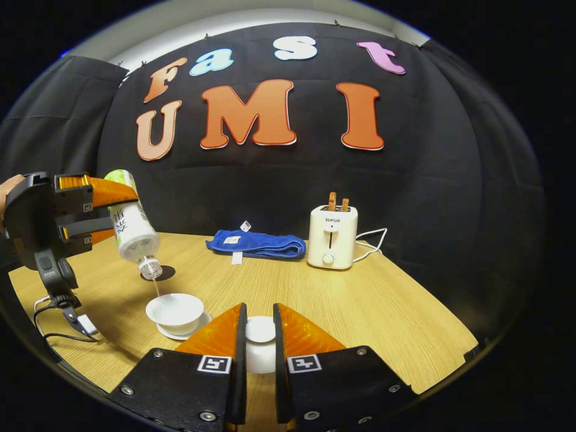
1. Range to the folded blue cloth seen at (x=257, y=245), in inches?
22 inches
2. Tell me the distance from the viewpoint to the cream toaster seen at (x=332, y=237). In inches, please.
17 inches
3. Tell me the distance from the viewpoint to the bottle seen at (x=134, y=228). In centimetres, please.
18 centimetres
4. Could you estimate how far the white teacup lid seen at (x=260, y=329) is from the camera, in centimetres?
11 centimetres
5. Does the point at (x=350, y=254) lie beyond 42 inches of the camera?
no
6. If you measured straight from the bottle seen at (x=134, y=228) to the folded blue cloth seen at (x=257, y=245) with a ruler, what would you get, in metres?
0.41 metres
